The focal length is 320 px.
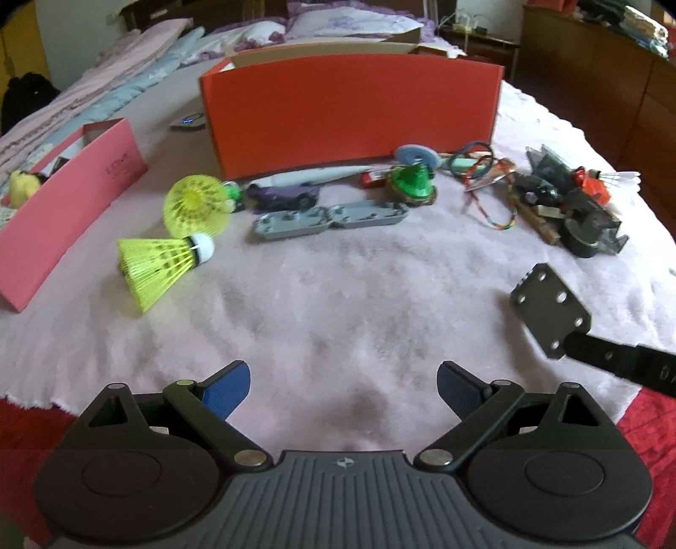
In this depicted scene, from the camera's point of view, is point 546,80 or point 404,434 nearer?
point 404,434

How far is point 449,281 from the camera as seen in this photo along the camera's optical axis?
9.35 inches

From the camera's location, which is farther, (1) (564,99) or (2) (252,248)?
(1) (564,99)

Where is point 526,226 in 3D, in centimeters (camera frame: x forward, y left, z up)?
(28.2, -18.6, 6.5)

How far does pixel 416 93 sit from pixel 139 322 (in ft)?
1.135

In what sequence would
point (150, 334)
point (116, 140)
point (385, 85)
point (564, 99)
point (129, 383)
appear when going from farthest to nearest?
point (564, 99) → point (116, 140) → point (385, 85) → point (150, 334) → point (129, 383)

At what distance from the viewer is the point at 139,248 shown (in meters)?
0.200

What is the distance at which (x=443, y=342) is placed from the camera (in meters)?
0.206

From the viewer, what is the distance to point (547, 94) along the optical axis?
4.199 ft

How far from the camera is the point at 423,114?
0.304m

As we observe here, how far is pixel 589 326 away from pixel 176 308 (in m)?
0.300

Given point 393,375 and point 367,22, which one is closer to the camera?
point 393,375

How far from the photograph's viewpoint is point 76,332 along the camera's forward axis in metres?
0.213

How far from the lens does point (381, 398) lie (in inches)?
7.26

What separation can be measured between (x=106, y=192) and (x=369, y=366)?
405mm

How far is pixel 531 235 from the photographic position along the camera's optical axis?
275 mm

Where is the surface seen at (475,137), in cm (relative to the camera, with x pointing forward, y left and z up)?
(33.7, -16.1, 18.9)

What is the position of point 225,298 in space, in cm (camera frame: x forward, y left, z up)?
(23.4, 9.3, -0.7)

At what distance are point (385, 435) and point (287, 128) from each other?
28.7 cm

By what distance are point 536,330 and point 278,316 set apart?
186 millimetres

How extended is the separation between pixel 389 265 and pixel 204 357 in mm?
155

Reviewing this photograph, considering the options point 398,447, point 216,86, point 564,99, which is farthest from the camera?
point 564,99

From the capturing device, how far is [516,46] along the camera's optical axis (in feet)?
3.904
